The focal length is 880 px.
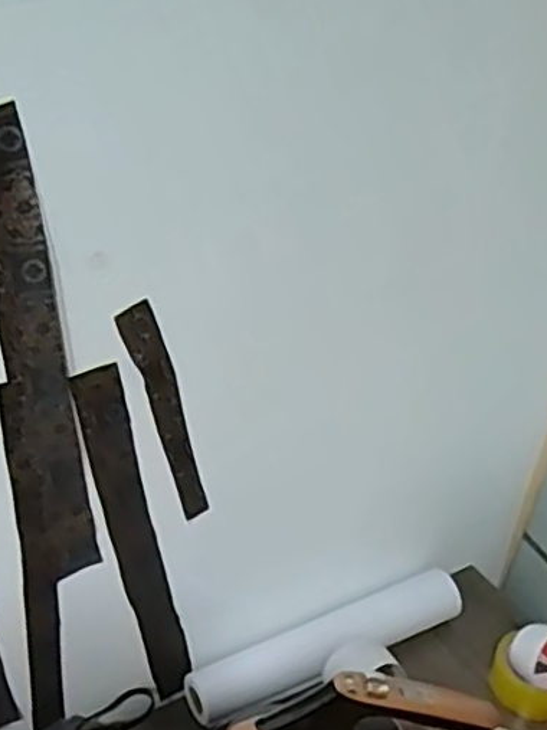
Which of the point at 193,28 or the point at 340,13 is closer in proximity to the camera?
the point at 193,28

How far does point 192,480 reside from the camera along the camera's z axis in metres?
0.83

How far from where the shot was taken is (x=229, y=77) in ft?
1.89

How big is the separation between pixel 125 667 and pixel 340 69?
0.63m

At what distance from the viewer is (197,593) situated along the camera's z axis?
921mm

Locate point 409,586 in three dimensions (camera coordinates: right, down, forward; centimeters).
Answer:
(16.6, 27.2, 105.2)

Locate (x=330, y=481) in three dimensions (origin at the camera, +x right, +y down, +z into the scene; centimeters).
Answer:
(6.3, 13.0, 96.2)

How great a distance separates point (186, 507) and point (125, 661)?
7.88 inches

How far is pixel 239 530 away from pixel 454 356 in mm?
296

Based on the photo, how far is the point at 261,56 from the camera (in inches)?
22.45

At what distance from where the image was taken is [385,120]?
2.314 ft

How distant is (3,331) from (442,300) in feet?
1.46

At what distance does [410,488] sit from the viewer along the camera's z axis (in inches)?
39.81

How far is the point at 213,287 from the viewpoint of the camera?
75.6 centimetres

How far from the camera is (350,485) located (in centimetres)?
97.5

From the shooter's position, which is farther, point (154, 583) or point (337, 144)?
point (154, 583)

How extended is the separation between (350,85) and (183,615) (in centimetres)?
56.1

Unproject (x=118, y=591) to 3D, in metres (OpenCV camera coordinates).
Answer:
(-0.154, 0.226, 0.851)

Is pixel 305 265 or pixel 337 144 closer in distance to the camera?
pixel 337 144

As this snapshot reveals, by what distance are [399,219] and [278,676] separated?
1.675ft

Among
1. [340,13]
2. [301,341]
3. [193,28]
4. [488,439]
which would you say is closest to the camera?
[193,28]

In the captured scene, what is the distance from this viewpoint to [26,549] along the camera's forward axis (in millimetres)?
778

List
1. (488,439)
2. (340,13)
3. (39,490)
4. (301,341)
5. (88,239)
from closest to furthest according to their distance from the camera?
(340,13) → (88,239) → (39,490) → (301,341) → (488,439)
